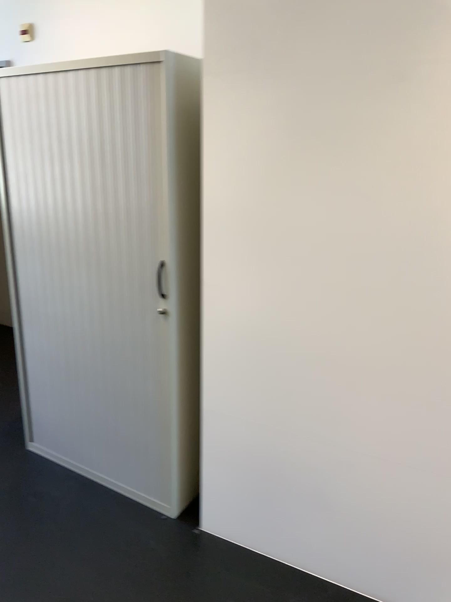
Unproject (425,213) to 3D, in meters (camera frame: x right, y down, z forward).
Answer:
(0.58, -0.23, 1.45)

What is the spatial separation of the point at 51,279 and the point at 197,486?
1.17 metres

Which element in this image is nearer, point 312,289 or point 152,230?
point 312,289

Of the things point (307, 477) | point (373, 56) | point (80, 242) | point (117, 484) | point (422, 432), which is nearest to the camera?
point (373, 56)

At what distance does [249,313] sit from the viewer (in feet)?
5.95

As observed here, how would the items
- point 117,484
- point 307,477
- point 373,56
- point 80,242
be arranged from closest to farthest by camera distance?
point 373,56, point 307,477, point 80,242, point 117,484

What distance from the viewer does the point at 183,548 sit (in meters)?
2.05

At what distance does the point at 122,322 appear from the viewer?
2.13 meters

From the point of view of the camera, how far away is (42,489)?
93.7 inches

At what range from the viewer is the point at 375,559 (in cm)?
179

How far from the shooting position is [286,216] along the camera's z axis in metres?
1.66

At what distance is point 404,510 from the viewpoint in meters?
1.70

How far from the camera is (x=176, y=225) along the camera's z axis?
1.93 m

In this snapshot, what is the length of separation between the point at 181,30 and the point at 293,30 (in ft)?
3.01

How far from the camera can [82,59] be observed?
191cm

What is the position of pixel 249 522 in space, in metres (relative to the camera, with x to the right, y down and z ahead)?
(0.10, 0.93, 2.04)

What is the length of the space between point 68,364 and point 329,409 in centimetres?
129

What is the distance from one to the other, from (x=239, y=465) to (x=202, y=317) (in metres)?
0.61

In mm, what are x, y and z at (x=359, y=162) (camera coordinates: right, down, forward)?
(405, -397, 1507)

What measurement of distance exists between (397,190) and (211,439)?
119 cm

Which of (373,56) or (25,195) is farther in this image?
(25,195)

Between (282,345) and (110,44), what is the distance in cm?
168
